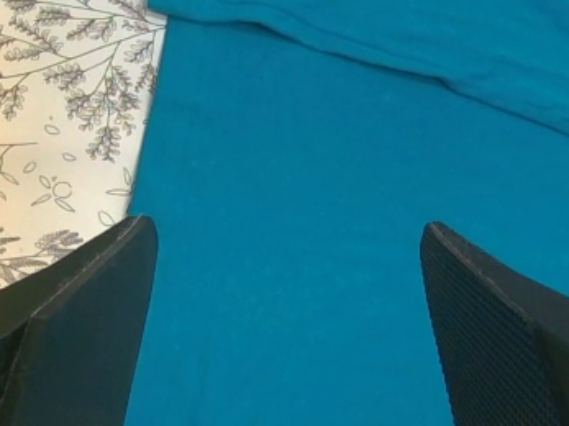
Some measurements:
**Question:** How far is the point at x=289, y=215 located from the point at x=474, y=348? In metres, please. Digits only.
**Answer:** 0.236

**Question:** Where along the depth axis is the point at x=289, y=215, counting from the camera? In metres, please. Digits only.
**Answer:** 0.340

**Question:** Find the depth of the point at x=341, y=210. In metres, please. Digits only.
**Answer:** 0.354

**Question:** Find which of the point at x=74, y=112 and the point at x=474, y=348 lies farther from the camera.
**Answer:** point at x=74, y=112

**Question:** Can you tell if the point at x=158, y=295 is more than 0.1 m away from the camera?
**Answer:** Yes

